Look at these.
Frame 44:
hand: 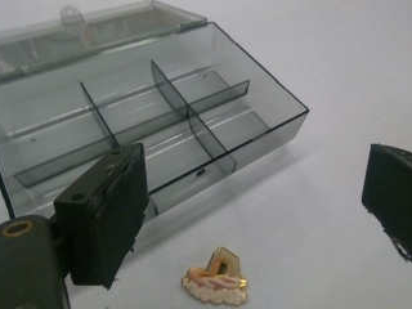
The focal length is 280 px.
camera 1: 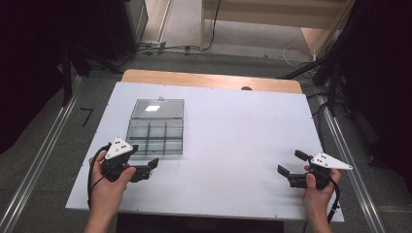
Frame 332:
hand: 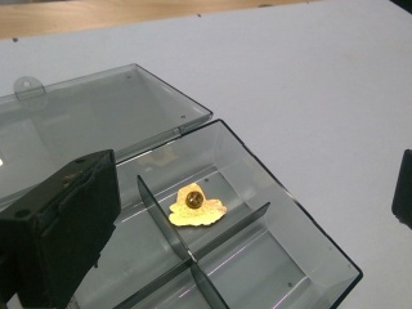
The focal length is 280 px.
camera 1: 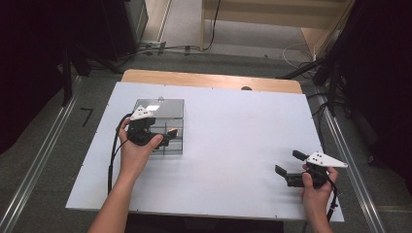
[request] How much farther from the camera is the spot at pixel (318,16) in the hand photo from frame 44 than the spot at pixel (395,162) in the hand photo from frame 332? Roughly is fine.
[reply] 0.11 m.
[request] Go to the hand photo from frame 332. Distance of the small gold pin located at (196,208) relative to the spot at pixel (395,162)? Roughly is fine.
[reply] About 0.20 m.
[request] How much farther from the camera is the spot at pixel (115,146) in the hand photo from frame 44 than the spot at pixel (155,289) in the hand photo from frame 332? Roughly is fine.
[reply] 0.05 m.
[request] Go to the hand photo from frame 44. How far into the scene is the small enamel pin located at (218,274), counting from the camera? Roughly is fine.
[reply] About 0.16 m.
